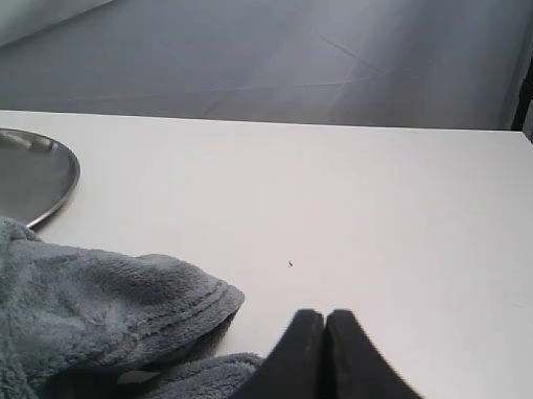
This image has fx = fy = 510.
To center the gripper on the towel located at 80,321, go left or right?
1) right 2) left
2
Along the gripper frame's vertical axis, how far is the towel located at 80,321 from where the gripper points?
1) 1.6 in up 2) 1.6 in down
2
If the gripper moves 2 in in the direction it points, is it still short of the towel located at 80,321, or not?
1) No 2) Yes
2
